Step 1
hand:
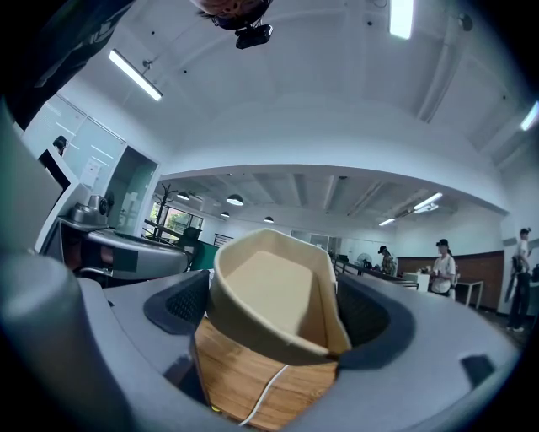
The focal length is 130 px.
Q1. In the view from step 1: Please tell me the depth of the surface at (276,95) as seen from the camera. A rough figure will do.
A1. Roughly 6 feet

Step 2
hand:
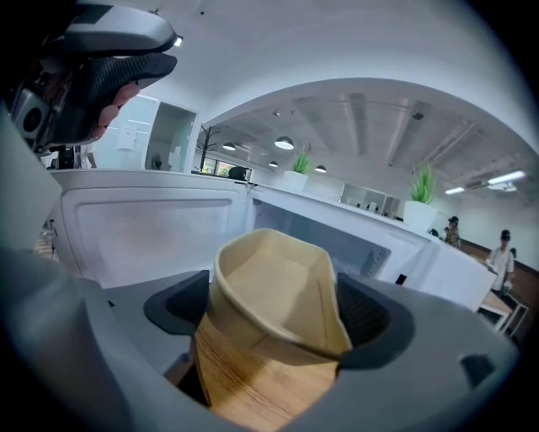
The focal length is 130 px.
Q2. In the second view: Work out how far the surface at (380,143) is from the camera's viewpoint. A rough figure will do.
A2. Roughly 11 feet

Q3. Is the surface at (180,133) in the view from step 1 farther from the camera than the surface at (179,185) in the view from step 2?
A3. Yes

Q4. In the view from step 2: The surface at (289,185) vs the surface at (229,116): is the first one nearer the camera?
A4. Yes

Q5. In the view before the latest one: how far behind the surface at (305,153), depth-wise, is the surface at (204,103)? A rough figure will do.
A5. Roughly 2 feet

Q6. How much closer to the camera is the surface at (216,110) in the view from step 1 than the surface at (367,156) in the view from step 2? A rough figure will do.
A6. 9 feet

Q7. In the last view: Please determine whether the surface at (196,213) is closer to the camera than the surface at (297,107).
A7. Yes

